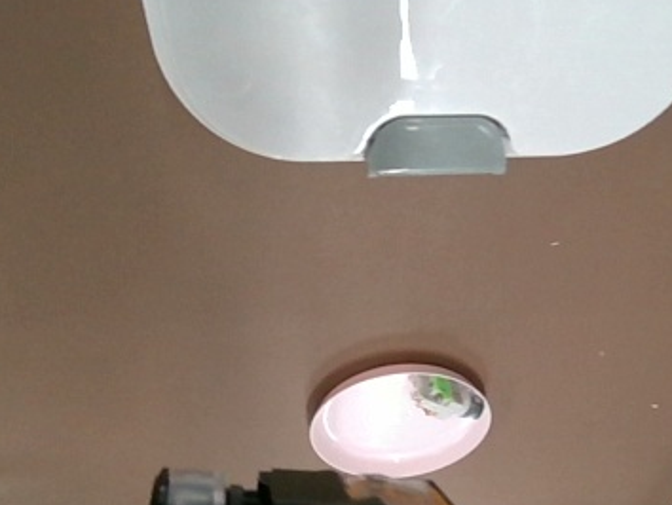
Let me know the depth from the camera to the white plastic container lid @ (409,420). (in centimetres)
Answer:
74.6
